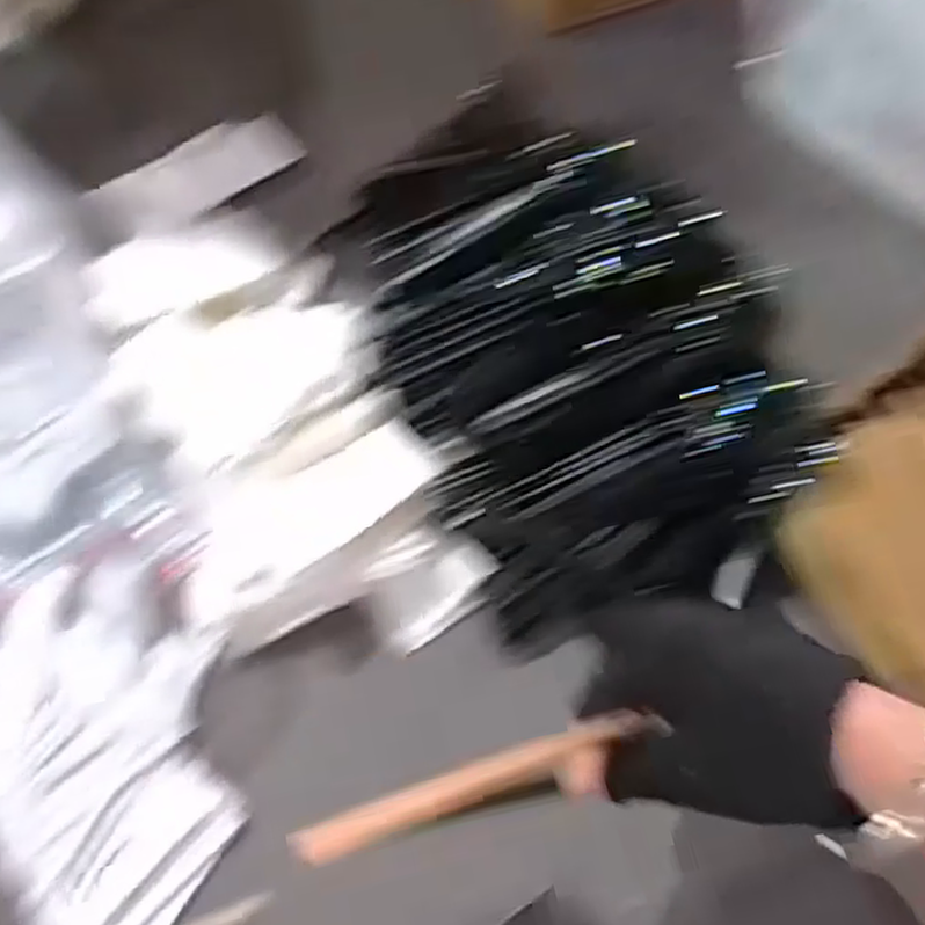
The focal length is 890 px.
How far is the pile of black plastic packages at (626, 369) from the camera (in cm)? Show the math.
Edges: (484, 85), (699, 599)
Real size ~ 32.0 cm
Apparent size = sqrt((699 - 484)**2 + (599 - 85)**2) = 557 px
Distance from the camera = focal length * real size / apparent size = 890 * 32.0 / 557 = 51.1 cm
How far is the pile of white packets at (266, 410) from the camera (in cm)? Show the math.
Edges: (188, 224), (404, 654)
Real size ~ 27.6 cm
Apparent size = sqrt((404 - 188)**2 + (654 - 224)**2) = 481 px
Distance from the camera = focal length * real size / apparent size = 890 * 27.6 / 481 = 51.1 cm
